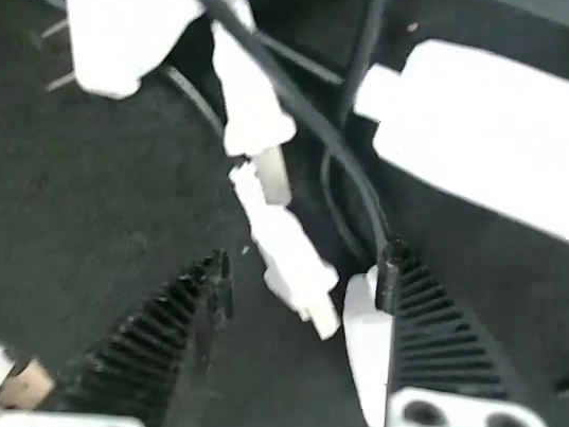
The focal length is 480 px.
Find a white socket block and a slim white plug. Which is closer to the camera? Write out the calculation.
White socket block: at (495, 142), depth ≈ 9.8 cm
Slim white plug: at (283, 249), depth ≈ 12.5 cm
Compare the depths: 9.8 < 12.5
Closer to the camera: white socket block
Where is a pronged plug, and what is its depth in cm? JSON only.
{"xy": [120, 20], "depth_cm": 10.0}
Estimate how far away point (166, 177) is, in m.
0.133
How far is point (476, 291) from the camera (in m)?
0.146
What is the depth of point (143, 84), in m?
0.120
